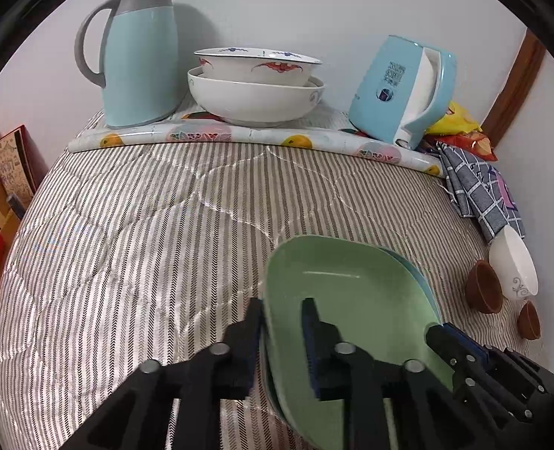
Pick the farther one: the rolled fruit-print mat seen at x=210, y=136 or the green square plate seen at x=345, y=286.
The rolled fruit-print mat.
Depth of the blue kettle seen at x=401, y=91 from the viewer (centimetres)?
27 centimeters.
I need the actual distance from the green square plate seen at x=345, y=286 to the rolled fruit-print mat seen at x=210, y=136, not the on-screen one. (Unit: centimetres)
22 centimeters.
How far is pixel x=318, y=352 from me, looking through this camera (centimetres)?
7 centimeters.
I need to know: is pixel x=374, y=292 over 27 centimeters from the camera? (yes/no)
No.
How far are the blue kettle seen at x=401, y=91 and pixel x=275, y=420 from each other (centimetres)?
42 centimeters.
